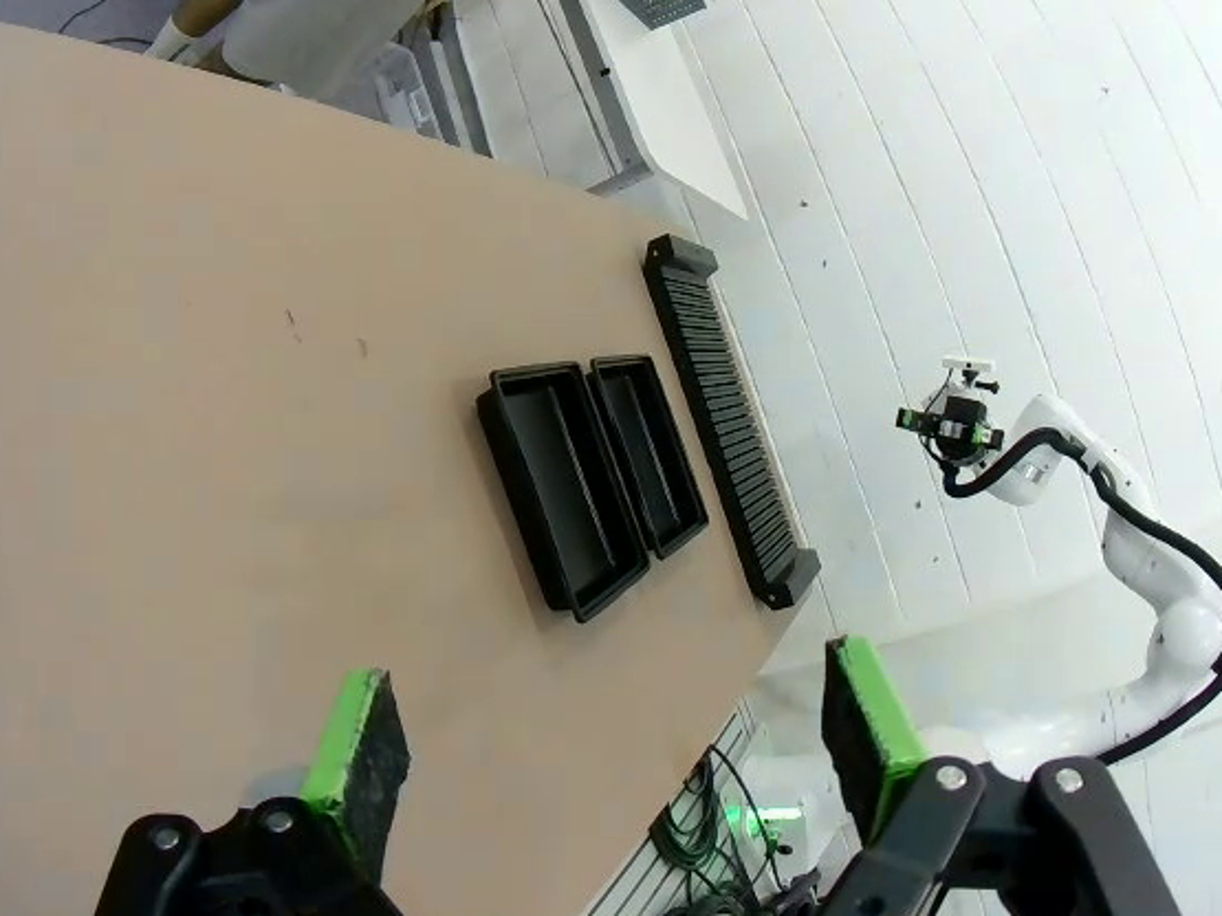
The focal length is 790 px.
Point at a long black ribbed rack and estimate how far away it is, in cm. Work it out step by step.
Pixel: (677, 269)
Edges: (669, 237), (793, 601)
Size in pixels = √((793 − 669)² + (601 − 237)²) = 385 px
Actual size ≈ 47.5 cm
Depth = focal length × actual size / size in pixels = 790 × 47.5 / 385 = 97.5 cm
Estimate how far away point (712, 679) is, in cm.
77.2
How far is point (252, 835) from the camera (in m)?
0.09
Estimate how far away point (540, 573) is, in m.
0.57
